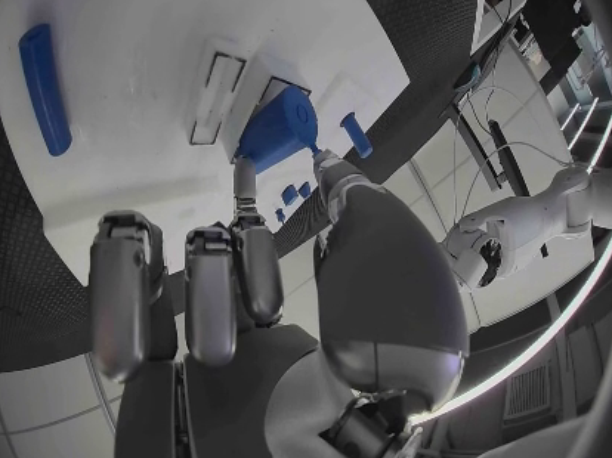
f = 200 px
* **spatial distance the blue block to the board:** 0.04m
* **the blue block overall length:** 0.05m
